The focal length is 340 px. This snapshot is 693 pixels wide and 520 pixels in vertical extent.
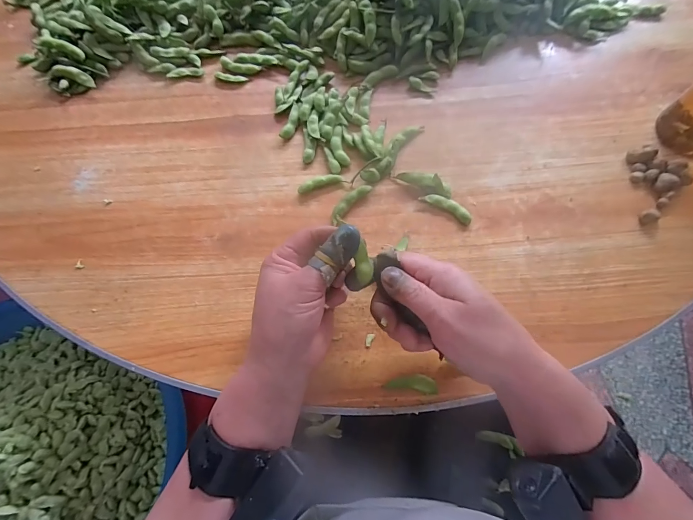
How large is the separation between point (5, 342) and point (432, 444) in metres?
0.610

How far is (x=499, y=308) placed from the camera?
8.74 inches

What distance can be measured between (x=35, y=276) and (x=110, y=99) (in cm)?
22.6

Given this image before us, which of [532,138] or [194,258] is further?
[532,138]

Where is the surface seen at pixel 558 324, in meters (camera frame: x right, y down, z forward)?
(0.197, 0.060, 0.313)

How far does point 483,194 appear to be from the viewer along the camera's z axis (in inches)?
14.16

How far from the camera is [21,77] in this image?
0.418 m

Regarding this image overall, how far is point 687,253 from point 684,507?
0.235 m

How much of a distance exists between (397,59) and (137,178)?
1.102 ft

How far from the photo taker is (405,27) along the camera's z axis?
0.402m

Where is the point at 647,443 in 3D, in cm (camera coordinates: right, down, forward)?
(79.3, 48.4, 88.7)

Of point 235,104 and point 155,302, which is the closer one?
point 155,302

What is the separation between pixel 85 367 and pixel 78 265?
0.165m

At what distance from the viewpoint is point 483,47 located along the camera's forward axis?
0.415 m

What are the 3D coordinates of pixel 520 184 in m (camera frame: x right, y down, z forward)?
(0.188, -0.081, 0.363)

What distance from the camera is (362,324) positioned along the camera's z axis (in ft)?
1.035

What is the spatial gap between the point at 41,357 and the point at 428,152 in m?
0.551

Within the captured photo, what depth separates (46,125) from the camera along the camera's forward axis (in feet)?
1.291

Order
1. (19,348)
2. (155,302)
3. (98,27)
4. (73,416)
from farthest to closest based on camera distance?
1. (19,348)
2. (98,27)
3. (73,416)
4. (155,302)

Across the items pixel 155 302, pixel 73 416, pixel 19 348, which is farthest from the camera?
pixel 19 348

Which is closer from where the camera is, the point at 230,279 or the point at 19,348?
the point at 230,279

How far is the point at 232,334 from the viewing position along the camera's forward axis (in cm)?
31.0

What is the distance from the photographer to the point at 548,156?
1.231ft
